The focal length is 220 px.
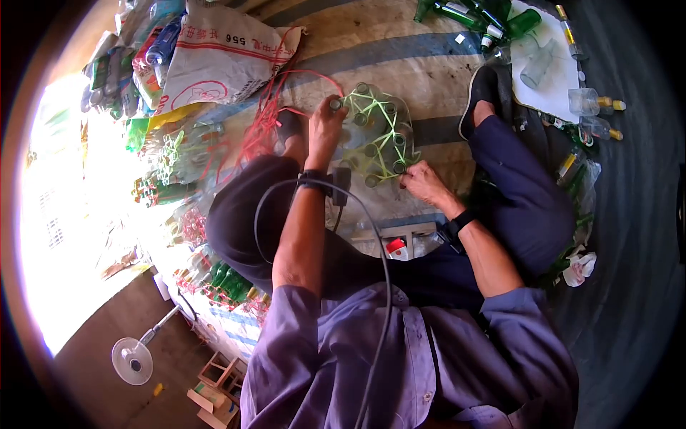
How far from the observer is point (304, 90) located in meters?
0.652

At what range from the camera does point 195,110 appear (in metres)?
0.729

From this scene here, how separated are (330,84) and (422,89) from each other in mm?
297

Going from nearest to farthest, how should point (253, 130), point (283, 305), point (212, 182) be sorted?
point (283, 305) < point (253, 130) < point (212, 182)

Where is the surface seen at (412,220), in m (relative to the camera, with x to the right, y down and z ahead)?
(0.191, 0.019, 0.751)

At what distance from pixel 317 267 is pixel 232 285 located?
711mm

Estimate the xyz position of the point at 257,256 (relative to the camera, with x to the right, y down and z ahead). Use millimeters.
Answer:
(-166, 70, 335)

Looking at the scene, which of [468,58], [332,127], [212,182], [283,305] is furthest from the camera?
[212,182]

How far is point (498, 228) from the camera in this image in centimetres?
35.1

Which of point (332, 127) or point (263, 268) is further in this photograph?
point (332, 127)

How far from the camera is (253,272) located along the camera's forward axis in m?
0.346

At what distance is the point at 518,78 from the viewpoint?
46.6 cm

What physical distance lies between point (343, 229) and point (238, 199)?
1.596ft

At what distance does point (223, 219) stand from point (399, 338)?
1.052 feet

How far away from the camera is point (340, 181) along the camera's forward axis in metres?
0.389

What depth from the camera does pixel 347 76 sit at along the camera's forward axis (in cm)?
61.0

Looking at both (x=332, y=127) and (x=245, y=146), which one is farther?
(x=245, y=146)

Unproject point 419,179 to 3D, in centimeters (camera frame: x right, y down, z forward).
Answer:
(11.5, -6.5, 39.6)

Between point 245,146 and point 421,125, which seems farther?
point 245,146

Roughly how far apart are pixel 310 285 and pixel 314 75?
2.174ft

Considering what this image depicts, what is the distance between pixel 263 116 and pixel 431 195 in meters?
0.648

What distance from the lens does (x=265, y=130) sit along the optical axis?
2.282 feet

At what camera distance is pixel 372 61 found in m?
0.568
